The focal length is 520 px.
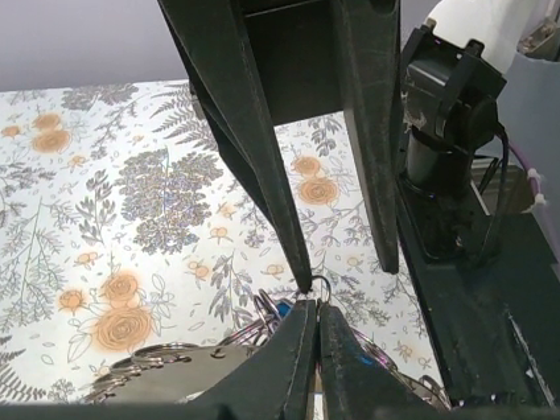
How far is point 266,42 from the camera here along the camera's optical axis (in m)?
0.165

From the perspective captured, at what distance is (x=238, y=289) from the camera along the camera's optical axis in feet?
1.404

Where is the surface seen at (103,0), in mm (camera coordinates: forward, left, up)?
(644, 205, 244)

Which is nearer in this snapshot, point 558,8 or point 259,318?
point 259,318

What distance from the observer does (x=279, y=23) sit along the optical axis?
0.162 metres

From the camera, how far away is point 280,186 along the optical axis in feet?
0.506

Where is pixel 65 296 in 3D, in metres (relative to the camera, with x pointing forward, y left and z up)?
(0.434, 0.175, -0.072)

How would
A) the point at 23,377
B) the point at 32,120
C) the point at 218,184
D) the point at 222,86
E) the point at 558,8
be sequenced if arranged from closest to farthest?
the point at 222,86 < the point at 23,377 < the point at 218,184 < the point at 32,120 < the point at 558,8

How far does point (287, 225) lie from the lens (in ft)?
0.508

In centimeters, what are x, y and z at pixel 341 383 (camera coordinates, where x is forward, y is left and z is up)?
(8.4, -1.0, -2.9)

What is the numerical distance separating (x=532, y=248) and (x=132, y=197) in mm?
377

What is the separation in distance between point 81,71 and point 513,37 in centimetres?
53.1

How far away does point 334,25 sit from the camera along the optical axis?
6.38 inches

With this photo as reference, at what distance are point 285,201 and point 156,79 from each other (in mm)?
603

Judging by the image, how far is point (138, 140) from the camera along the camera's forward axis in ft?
1.928

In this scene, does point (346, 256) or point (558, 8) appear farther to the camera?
point (558, 8)

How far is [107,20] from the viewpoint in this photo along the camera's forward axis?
65.8 cm

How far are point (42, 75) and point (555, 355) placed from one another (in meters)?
0.668

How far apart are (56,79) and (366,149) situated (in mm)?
650

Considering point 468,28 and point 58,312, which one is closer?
point 468,28

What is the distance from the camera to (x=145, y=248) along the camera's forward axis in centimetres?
46.7

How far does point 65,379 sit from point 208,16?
320 mm

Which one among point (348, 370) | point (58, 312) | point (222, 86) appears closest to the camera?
point (348, 370)
